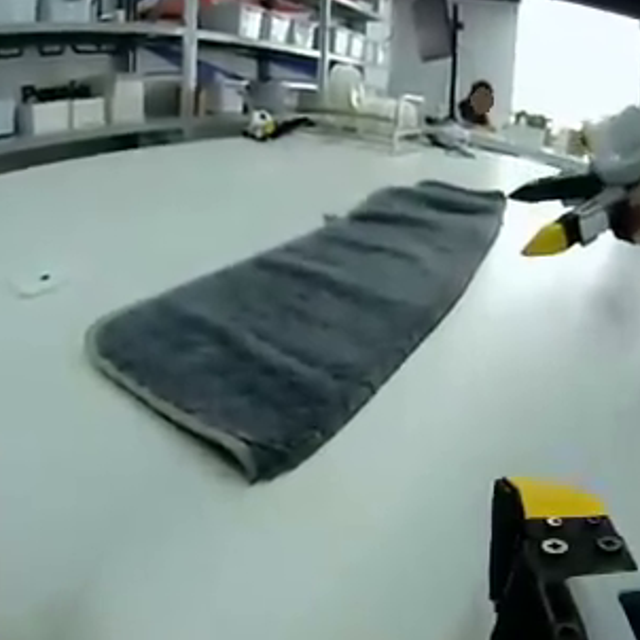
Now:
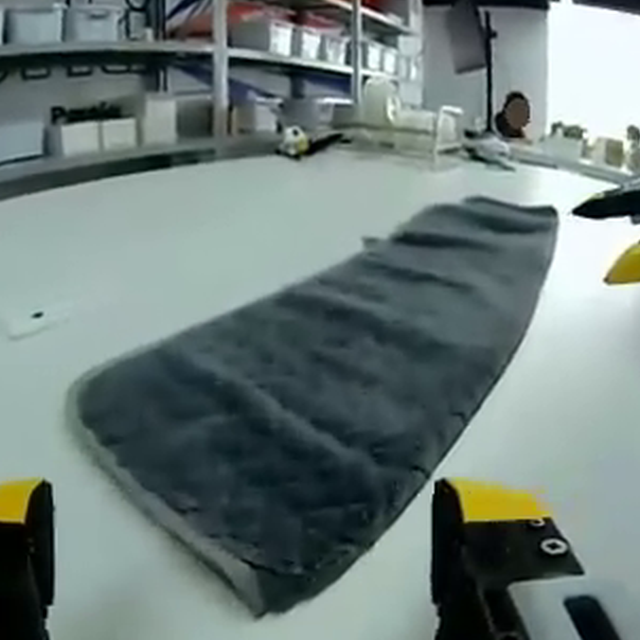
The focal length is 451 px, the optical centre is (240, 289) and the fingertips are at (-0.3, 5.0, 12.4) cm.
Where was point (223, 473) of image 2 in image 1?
[217, 385]
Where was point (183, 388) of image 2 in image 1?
[180, 328]
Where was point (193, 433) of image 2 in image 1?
[192, 359]
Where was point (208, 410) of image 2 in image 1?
[202, 343]
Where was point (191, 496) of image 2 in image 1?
[196, 401]
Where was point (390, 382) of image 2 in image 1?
[345, 326]
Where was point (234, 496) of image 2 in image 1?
[227, 400]
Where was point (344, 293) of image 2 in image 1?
[306, 259]
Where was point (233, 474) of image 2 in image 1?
[225, 386]
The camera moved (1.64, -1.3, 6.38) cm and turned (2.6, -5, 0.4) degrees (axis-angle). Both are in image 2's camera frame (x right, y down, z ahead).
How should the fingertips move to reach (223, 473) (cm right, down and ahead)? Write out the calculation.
Same point in image 1: (217, 385)
Lens distortion: too large to triangulate
Depth by eye: about 17.7 cm
Right of the camera: about -0.7 cm
Down from the camera: about 7.7 cm
Offset = (right, down, depth) - fingertips = (-0.7, 7.7, 17.7) - (-0.3, 5.0, 12.4) = (-0.4, 2.7, 5.3) cm
Between the fingers? no
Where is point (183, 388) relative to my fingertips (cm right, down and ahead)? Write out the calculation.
Same point in image 1: (180, 328)
Lens distortion: too large to triangulate
Depth by eye: about 23.4 cm
Right of the camera: about -3.0 cm
Down from the camera: about 5.3 cm
Offset = (right, down, depth) - fingertips = (-3.0, 5.3, 23.4) - (-0.3, 5.0, 12.4) = (-2.7, 0.3, 11.0) cm
Between the fingers? no
